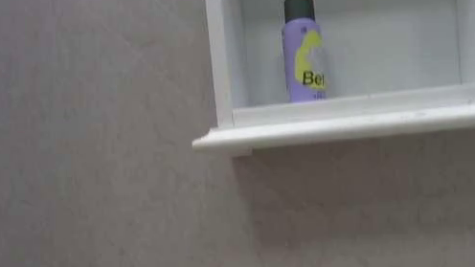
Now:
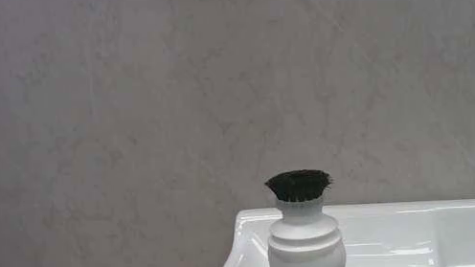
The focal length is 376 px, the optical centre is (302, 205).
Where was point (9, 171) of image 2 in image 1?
out of view
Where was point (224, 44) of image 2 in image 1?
out of view
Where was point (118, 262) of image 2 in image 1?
out of view
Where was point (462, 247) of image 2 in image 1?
out of view
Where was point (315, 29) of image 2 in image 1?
out of view
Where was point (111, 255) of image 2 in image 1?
out of view
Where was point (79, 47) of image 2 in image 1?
out of view
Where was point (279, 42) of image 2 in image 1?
out of view
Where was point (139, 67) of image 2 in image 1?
out of view
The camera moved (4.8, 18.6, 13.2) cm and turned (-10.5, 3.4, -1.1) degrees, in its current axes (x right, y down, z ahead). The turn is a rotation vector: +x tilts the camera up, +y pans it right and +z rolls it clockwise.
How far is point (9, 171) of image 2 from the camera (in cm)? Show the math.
In image 1: out of view, so can't triangulate
Depth by eye ≈ 43.5 cm
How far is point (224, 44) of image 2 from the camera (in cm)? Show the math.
In image 1: out of view, so can't triangulate
Depth by eye ≈ 38.4 cm
